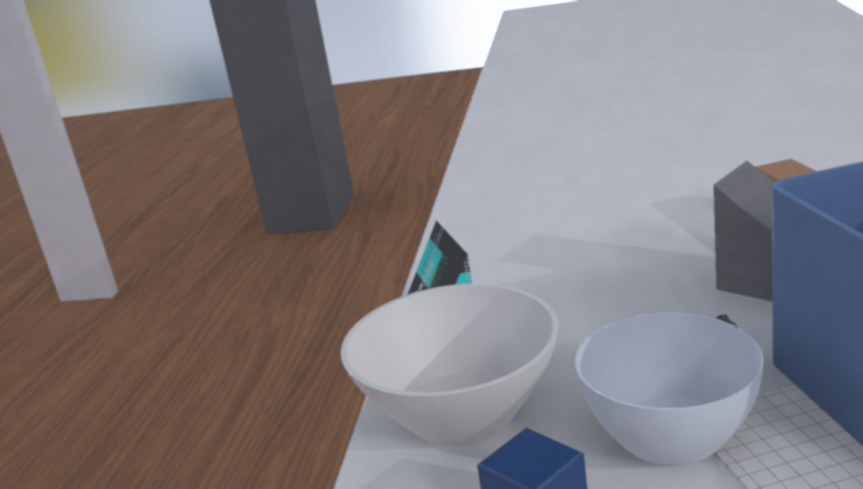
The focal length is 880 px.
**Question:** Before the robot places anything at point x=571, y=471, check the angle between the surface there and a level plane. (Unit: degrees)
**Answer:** Roughly 89°.

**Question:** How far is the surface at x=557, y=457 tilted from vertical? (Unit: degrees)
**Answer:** Roughly 90°.

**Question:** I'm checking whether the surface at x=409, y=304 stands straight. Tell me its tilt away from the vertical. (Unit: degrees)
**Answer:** Roughly 17°.

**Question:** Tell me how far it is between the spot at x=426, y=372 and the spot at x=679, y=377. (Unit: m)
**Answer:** Roughly 0.156 m.

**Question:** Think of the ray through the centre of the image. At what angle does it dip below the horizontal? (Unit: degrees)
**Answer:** Roughly 23°.

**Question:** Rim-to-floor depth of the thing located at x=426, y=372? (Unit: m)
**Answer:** Roughly 0.048 m.

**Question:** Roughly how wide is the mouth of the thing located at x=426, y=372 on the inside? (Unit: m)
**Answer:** Roughly 0.122 m.

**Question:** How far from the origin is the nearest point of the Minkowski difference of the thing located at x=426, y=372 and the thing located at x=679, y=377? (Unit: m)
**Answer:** Roughly 0.013 m.

